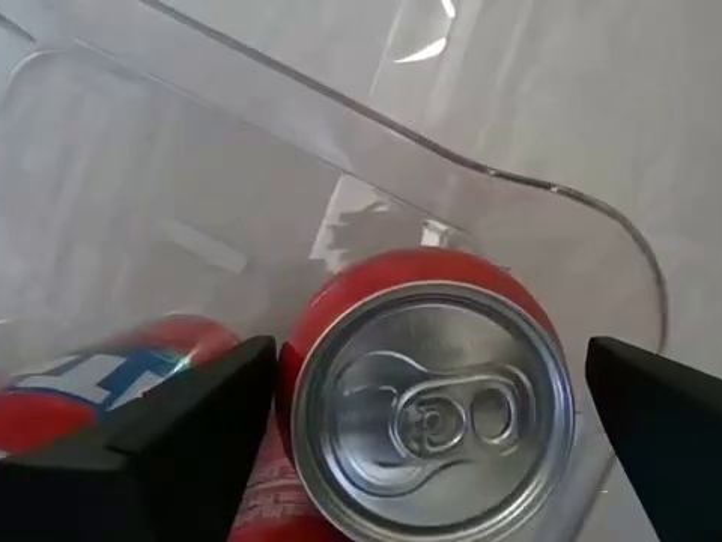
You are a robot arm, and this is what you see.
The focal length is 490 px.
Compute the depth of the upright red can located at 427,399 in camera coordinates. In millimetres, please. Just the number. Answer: 93
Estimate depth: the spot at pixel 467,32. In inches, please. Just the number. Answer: 8.6
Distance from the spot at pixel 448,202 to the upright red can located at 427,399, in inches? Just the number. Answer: 5.8
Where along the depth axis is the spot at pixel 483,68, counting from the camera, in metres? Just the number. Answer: 0.220
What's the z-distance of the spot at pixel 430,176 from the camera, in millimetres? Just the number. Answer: 225
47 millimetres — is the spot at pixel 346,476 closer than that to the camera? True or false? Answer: False
